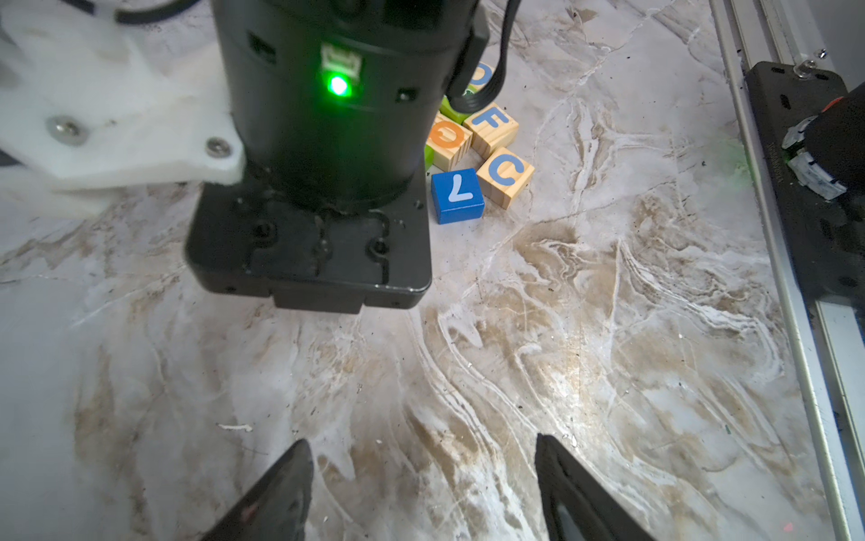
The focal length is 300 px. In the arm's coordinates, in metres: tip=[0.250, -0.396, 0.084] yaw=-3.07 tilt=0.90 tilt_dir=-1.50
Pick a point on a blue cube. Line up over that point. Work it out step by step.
Blue cube: at (457, 198)
Spot straight below the gripper: (426, 443)
Offset right in the picture ≈ 0.021 m
Offset up in the picture ≈ 0.134 m
Picture right, in the arm's axes = (cos(yaw), sin(yaw)) = (cos(-3.07), sin(-3.07)) = (-0.997, -0.072)
Picture up, in the arm's axes = (-sin(yaw), cos(yaw)) = (0.072, -0.997)
Move = offset right * picture right + offset up * picture up = 0.021 * (-0.997, -0.072) + 0.134 * (0.072, -0.997) = (-0.011, -0.135) m
Goal = tip + move = (0.250, -0.396) + (-0.011, -0.135) = (0.239, -0.531) m
Length of the move = sqrt((-0.011)^2 + (-0.135)^2) = 0.135 m
Lined up before moving (within 0.02 m)? 0.135 >= 0.02, so no
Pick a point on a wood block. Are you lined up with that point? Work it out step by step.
Wood block: at (448, 141)
Spot straight below the gripper: (426, 443)
Offset right in the picture ≈ 0.016 m
Offset up in the picture ≈ 0.178 m
Picture right, in the arm's axes = (cos(yaw), sin(yaw)) = (cos(-3.07), sin(-3.07)) = (-0.997, -0.072)
Picture up, in the arm's axes = (-sin(yaw), cos(yaw)) = (0.072, -0.997)
Move = offset right * picture right + offset up * picture up = 0.016 * (-0.997, -0.072) + 0.178 * (0.072, -0.997) = (-0.003, -0.179) m
Goal = tip + move = (0.250, -0.396) + (-0.003, -0.179) = (0.247, -0.575) m
Length of the move = sqrt((-0.003)^2 + (-0.179)^2) = 0.179 m
Lined up (within 0.02 m)? 0.179 >= 0.02, so no
